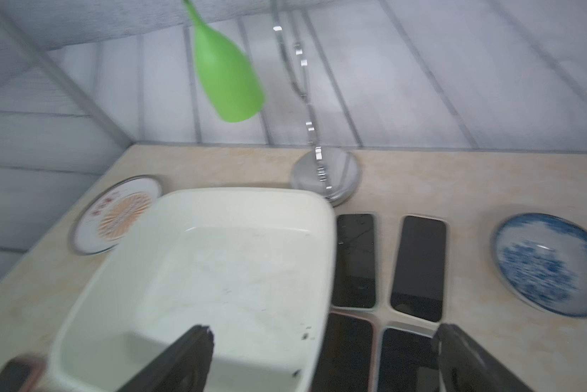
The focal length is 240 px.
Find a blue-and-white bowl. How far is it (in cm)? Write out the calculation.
Pixel: (556, 265)
Opposite edges: (539, 306), (574, 223)
Apparent span = √((574 − 539)² + (306 − 223)²) = 90 px
Physical span ≈ 10.1 cm
Depth = focal length × physical span / apparent span = 240 × 10.1 / 90 = 26.9 cm
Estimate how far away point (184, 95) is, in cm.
56.5
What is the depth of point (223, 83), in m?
0.302
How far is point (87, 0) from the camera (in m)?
0.455
